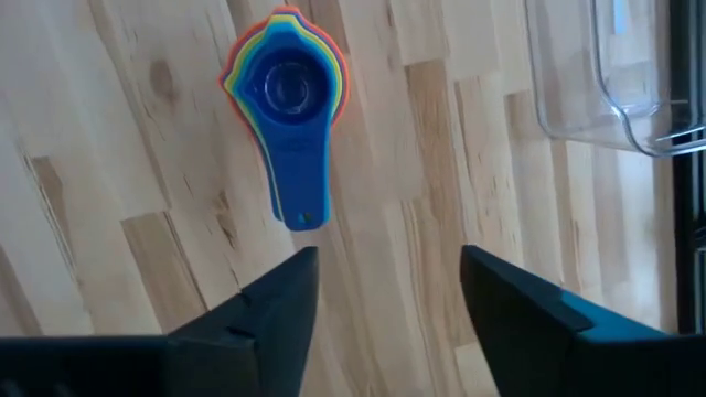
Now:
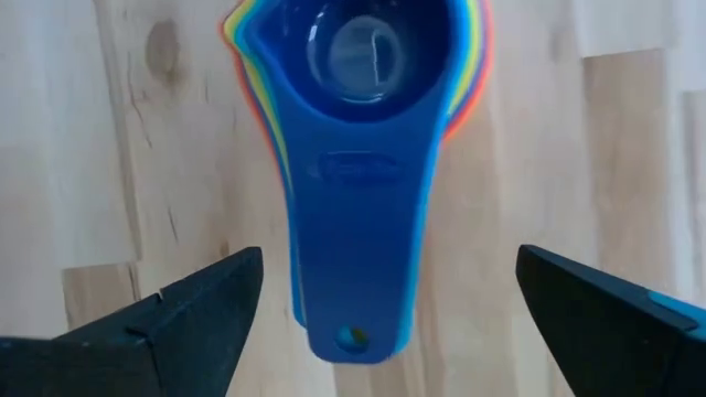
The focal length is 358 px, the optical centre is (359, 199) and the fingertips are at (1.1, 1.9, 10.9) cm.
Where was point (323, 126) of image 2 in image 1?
[279, 129]
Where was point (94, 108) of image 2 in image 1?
[122, 121]
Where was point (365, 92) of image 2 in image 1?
[295, 110]
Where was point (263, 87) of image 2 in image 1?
[250, 114]
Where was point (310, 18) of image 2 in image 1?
[265, 81]
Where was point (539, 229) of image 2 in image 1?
[393, 161]
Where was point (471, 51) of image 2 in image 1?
[338, 84]
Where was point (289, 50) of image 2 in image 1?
[259, 96]
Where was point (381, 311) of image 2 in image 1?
[315, 205]
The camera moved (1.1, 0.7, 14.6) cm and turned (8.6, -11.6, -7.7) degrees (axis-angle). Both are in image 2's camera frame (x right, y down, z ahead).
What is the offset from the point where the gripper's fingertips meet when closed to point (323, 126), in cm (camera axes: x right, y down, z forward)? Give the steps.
In image 1: (279, 129)
Lens distortion: small
Without the rotation = (279, 129) rotated by (-8.6, 11.6, 7.7) degrees = (360, 180)
Shift in y = 180 - 126 = 54 px
Pixels from centre = 180 - 199 = -19 px
Depth = (focal length * move down - pixels from centre * move ahead) / shift = (358 * 0.7 - (-19) * 14.6) / 54 = (250.6 - (-277.4)) / 54 = 528 / 54 = 9.8 cm
Right of the camera = (x - centre x) * depth / focal length = (323 - 359) * 9.8 / 358 = -1.0 cm
Down from the camera = (y - centre y) * depth / focal length = (126 - 199) * 9.8 / 358 = -2.0 cm
From the fingertips = (right, down, depth) - fingertips = (-1.0, -2.0, 9.8) - (1.1, 1.9, 10.9) = (-2.1, -3.9, -1.1) cm
Would closing now pinch that exact spot? no
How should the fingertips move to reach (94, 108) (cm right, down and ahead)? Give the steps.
In image 1: (122, 121)
Lens distortion: small
Without the rotation = (122, 121) rotated by (-8.6, 11.6, 7.7) degrees = (226, 158)
Shift in x = 226 - 94 = 132 px
Pixels from centre = 226 - 359 = -133 px
Depth = (focal length * move right - pixels from centre * move ahead) / shift = (358 * 1.1 - (-133) * 14.6) / 132 = (393.8 - (-1941.8)) / 132 = 2335.6 / 132 = 17.7 cm
Right of the camera: about -13.3 cm
Down from the camera: about -4.6 cm
From the fingertips = (right, down, depth) - fingertips = (-13.3, -4.6, 17.7) - (1.1, 1.9, 10.9) = (-14.4, -6.5, 6.8) cm
Would closing now pinch that exact spot? no
